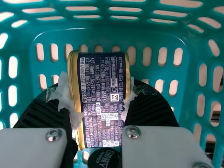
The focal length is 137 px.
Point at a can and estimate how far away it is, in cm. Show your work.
Position in the image: (101, 101)
Opposite edges: (97, 52), (104, 146)
Size in the image = sqrt((104 - 97)**2 + (146 - 52)**2) = 94 px
Real size ~ 8.2 cm
Depth = focal length * real size / size in the image = 137 * 8.2 / 94 = 12.0 cm
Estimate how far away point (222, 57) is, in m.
0.123
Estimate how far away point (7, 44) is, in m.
0.130
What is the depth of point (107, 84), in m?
0.107
